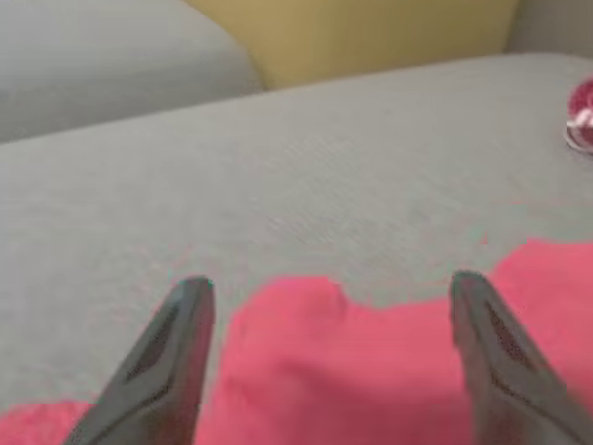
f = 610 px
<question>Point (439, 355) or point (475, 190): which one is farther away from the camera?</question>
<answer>point (475, 190)</answer>
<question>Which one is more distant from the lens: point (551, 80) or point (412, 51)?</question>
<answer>point (412, 51)</answer>
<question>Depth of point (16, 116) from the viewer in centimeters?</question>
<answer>49.2</answer>
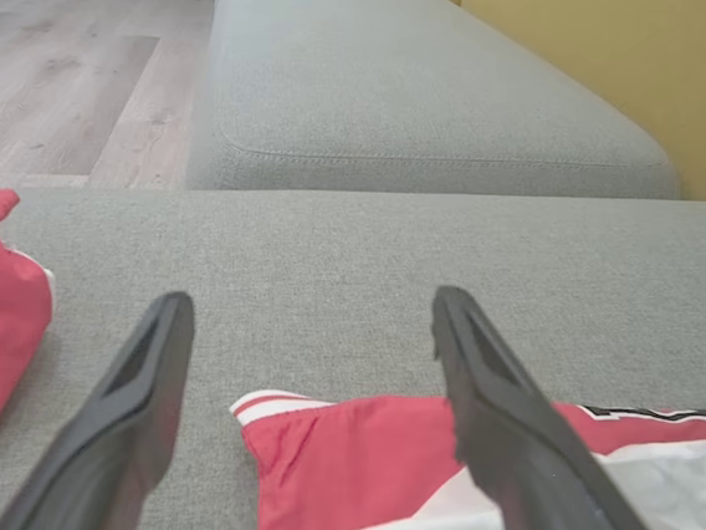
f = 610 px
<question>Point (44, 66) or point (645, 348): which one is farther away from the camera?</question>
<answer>point (44, 66)</answer>
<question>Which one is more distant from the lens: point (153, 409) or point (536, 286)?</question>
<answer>point (536, 286)</answer>
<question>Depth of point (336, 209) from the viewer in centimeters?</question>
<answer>45.2</answer>
